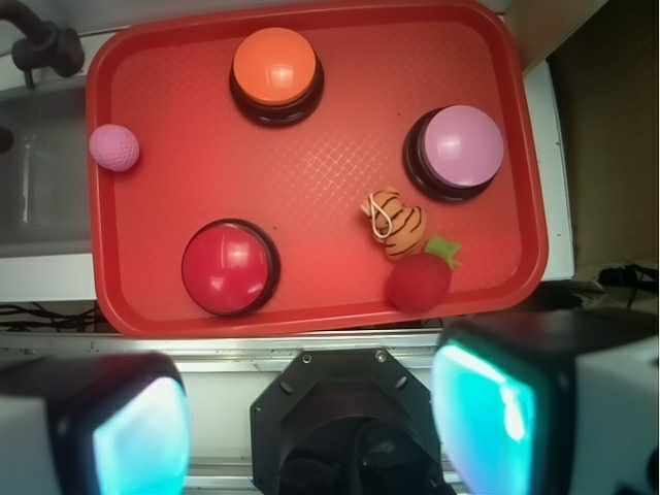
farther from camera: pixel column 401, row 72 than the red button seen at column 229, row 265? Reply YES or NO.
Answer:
YES
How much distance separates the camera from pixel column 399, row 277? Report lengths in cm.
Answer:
About 28.6 cm.
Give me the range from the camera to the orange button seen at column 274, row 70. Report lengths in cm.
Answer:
I'd estimate 28.5 cm.
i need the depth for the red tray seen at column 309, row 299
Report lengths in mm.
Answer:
Roughly 307 mm.
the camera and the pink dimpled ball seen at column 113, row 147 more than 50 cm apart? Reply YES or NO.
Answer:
NO
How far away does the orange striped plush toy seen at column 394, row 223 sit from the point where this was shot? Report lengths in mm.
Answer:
279 mm or so.
